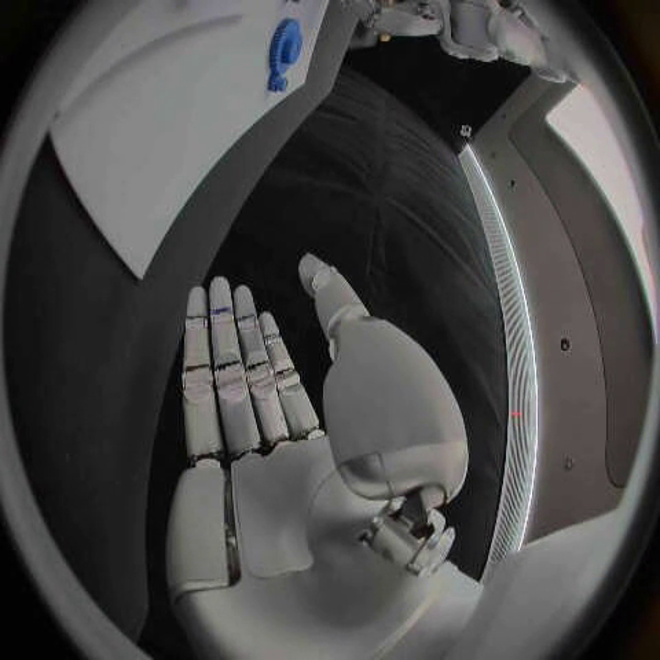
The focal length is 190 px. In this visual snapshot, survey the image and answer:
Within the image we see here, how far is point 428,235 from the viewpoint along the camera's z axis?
3.266 feet

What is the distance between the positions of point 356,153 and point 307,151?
1.149 feet

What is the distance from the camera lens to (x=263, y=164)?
274 mm

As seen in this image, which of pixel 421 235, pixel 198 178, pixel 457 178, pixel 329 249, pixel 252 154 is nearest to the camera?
pixel 198 178

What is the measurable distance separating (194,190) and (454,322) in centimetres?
117.2

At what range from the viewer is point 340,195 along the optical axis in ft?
2.612

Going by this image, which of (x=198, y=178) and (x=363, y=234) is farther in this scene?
(x=363, y=234)

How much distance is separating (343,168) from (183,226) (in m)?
0.981

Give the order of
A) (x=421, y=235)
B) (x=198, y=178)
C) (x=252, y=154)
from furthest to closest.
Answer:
(x=421, y=235), (x=252, y=154), (x=198, y=178)

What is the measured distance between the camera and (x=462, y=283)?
1.042m

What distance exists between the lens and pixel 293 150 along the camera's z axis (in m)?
0.770

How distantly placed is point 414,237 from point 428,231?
0.183 meters

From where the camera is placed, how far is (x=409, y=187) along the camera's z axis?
3.484ft

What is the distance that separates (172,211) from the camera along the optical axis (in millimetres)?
115

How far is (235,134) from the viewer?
0.147m

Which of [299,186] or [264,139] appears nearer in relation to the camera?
[264,139]

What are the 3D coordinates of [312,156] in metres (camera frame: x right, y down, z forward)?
(-0.059, -0.727, 0.803)

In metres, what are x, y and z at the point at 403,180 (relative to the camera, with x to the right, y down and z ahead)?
(0.551, -0.831, 1.059)

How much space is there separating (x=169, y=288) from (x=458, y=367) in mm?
1157

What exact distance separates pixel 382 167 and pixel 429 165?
82.9 cm

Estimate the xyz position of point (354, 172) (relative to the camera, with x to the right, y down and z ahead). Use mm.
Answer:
(166, -702, 882)

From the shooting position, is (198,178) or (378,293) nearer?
(198,178)

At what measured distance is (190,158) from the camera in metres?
0.107
